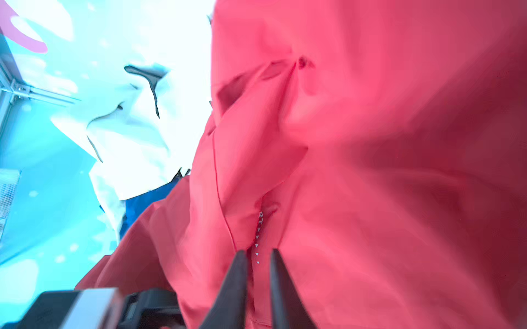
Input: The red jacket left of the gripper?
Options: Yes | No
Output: No
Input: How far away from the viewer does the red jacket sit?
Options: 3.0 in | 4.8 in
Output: 4.8 in
